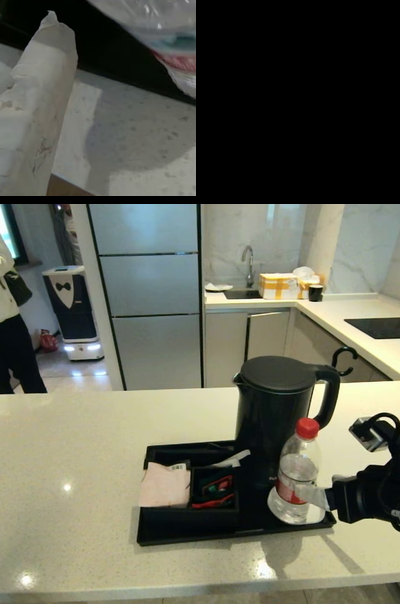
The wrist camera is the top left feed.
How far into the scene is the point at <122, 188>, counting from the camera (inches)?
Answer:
The camera is 9.4 in from the point at <122, 188>.
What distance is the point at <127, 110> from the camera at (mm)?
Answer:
Roughly 243 mm.
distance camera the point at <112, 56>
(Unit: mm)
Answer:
Looks like 242 mm.
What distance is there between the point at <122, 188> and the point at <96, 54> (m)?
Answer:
They're about 0.085 m apart.
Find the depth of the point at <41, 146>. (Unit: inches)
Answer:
It's roughly 3.5 in from the lens.
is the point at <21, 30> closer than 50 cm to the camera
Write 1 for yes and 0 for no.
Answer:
1
